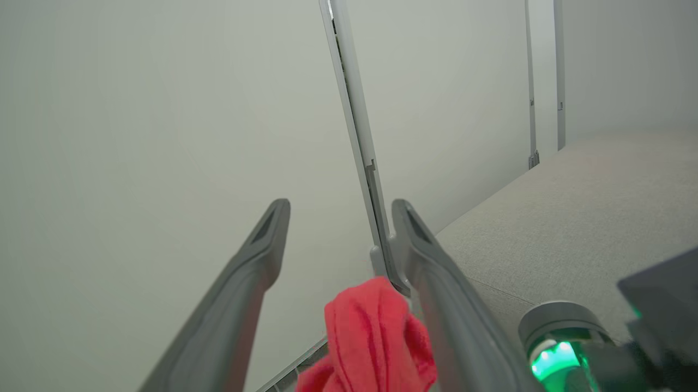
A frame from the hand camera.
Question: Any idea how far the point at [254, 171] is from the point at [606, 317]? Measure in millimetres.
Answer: about 635 mm

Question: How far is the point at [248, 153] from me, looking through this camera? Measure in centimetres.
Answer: about 58.0 cm

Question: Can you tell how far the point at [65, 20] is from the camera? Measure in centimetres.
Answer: about 38.6 cm

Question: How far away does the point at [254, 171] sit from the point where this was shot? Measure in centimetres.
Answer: about 59.2 cm

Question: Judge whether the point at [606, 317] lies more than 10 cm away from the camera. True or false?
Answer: true

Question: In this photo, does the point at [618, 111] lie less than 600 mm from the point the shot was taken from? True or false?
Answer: false

